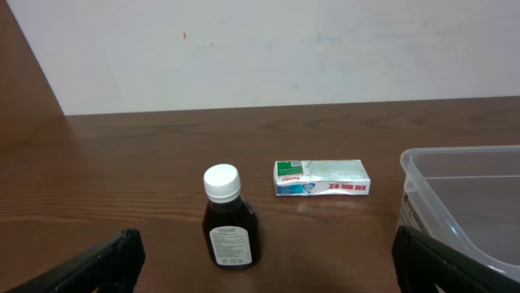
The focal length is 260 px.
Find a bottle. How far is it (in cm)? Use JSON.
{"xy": [230, 224], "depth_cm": 23.2}
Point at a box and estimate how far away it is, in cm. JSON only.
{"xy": [304, 178], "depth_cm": 33.5}
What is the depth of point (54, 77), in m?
0.60
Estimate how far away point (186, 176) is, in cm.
40.6
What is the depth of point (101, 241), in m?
0.31
